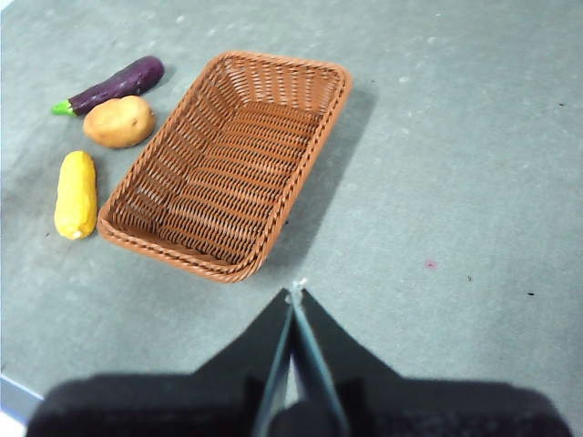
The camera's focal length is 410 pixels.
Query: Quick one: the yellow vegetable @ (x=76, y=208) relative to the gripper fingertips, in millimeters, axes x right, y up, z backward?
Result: (-257, 35, -343)
